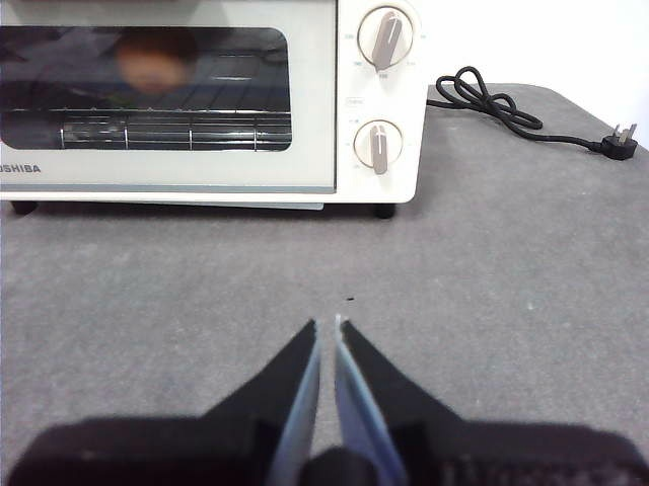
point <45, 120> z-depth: 34.3cm
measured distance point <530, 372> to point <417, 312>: 7.6cm
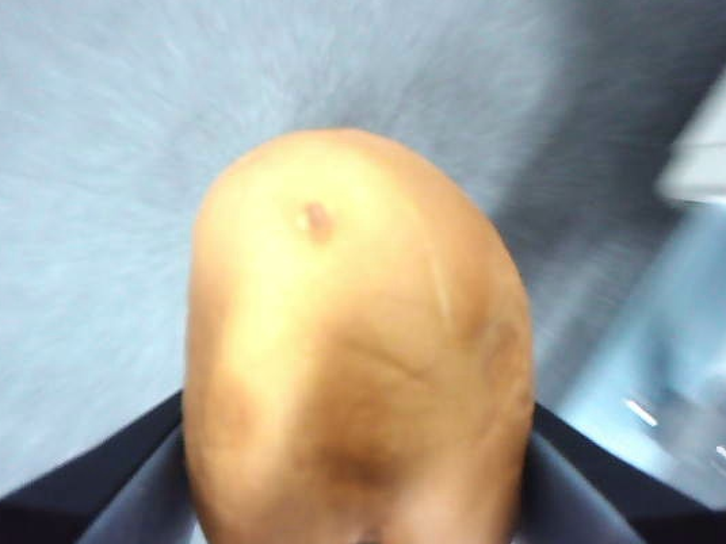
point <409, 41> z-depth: 17.8cm
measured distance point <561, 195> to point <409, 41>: 6.6cm
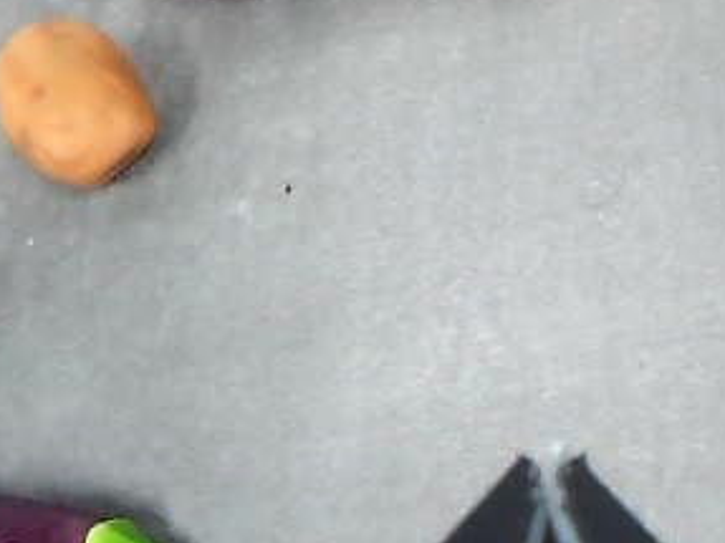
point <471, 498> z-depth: 41.4cm
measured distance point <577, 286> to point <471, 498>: 8.9cm
